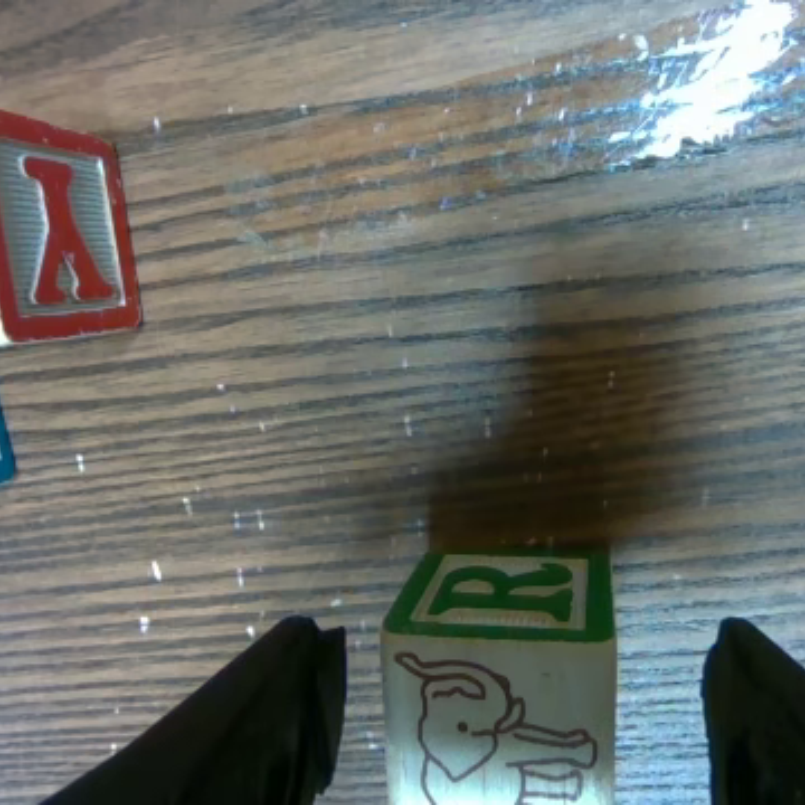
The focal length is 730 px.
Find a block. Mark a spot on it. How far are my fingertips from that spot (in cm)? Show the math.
Where the fingertips would meet: pixel (491, 662), depth: about 9.5 cm
Block: pixel (499, 627), depth: about 9.0 cm
Ahead = object depth - fingertip depth = 9.0 - 9.5 = -0.5 cm
Right of the fingertips: about 0.1 cm
Down from the fingertips: about -0.6 cm
Distance = sqrt(ahead^2 + right^2 + down^2) = sqrt((-0.5)^2 + 0.1^2 + (-0.6)^2) = 0.8 cm
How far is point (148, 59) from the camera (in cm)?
11.1
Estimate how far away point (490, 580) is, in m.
0.10
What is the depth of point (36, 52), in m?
0.11
